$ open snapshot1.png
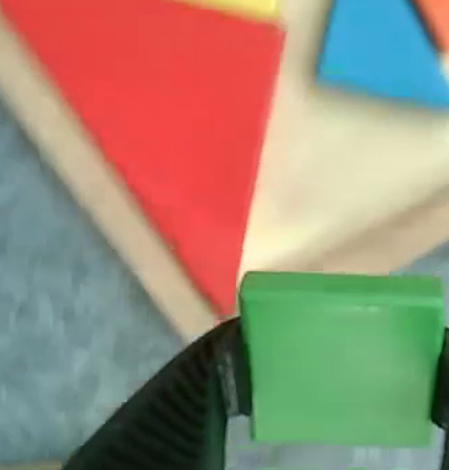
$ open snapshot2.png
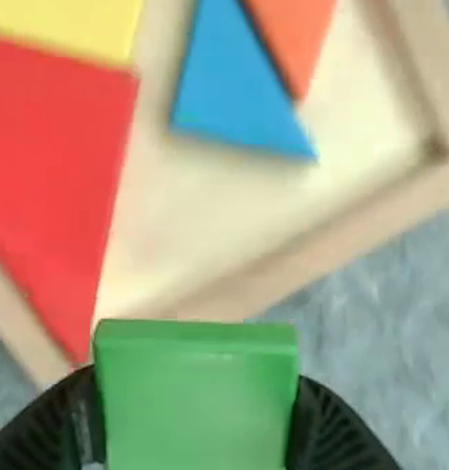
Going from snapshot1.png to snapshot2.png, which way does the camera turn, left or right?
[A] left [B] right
B
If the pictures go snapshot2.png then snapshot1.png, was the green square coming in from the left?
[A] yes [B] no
A
